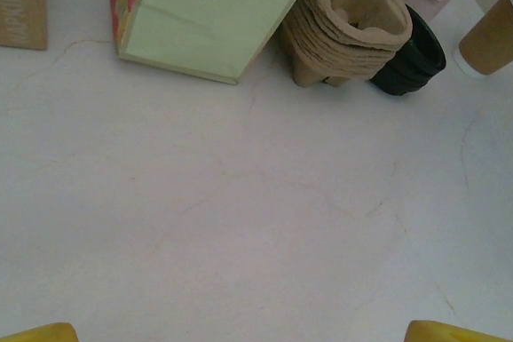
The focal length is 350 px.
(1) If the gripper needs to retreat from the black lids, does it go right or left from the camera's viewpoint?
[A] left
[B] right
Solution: A
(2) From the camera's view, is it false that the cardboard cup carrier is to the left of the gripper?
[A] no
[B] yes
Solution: B
